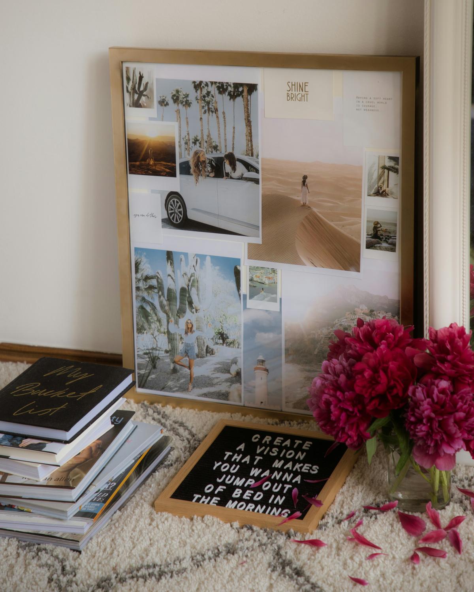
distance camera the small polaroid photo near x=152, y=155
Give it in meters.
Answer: It's roughly 1.59 m from the lens.
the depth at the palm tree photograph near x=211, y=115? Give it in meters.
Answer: It's 1.53 m away.
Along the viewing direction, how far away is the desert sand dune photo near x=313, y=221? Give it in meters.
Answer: Roughly 1.53 m.
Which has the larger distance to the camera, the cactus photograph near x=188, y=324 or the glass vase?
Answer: The more distant is the cactus photograph.
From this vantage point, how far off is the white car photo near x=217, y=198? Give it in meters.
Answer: 1.57 m from the camera.
